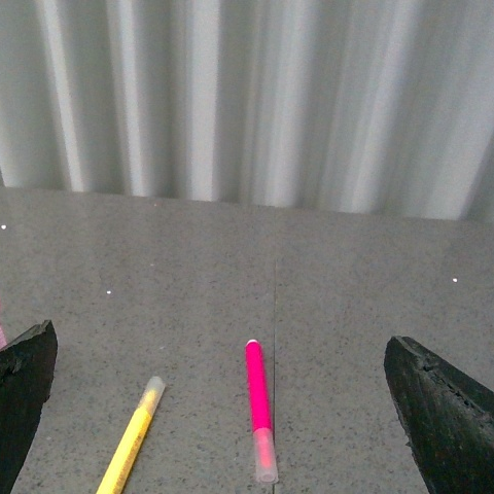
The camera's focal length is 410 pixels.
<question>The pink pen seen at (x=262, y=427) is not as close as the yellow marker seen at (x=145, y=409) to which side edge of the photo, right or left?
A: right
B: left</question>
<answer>B: left</answer>
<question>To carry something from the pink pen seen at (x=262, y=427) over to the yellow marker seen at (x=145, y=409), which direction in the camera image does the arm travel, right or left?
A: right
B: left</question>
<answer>B: left</answer>
